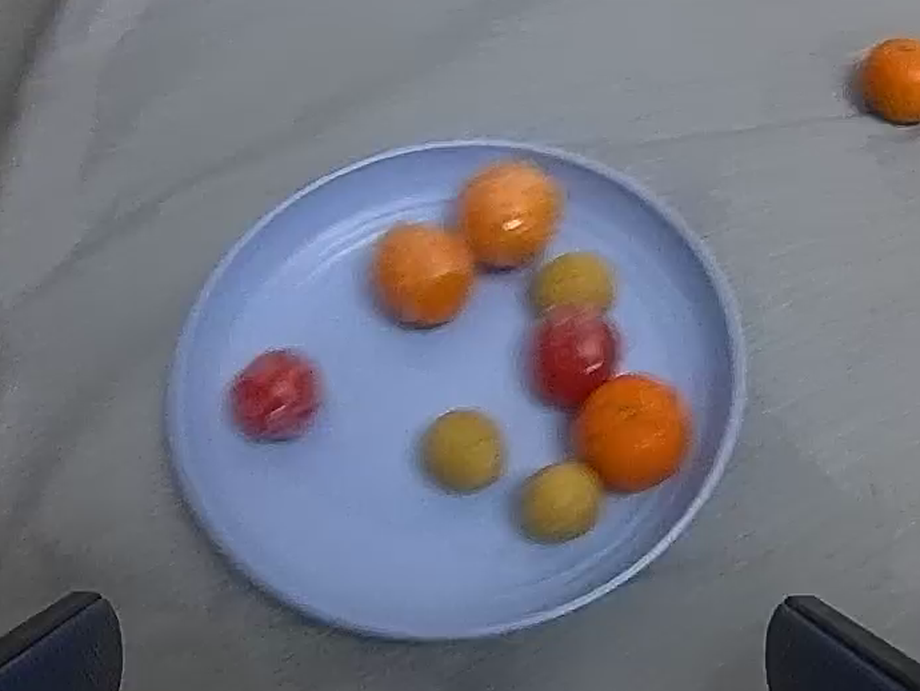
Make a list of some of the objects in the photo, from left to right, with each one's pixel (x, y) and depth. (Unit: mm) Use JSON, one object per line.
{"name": "red round fruit", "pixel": [276, 396], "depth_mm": 338}
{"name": "blue plate", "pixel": [340, 523], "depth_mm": 333}
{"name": "orange fruit", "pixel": [423, 274], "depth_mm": 355}
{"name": "small yellow-green fruit", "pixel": [463, 450], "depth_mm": 326}
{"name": "orange fruit", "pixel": [510, 211], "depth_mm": 359}
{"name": "small yellow-green fruit", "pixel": [560, 502], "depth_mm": 308}
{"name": "red round fruit", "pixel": [575, 350], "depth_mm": 333}
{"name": "small yellow-green fruit", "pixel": [580, 278], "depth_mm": 352}
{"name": "orange fruit", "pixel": [634, 430], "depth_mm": 312}

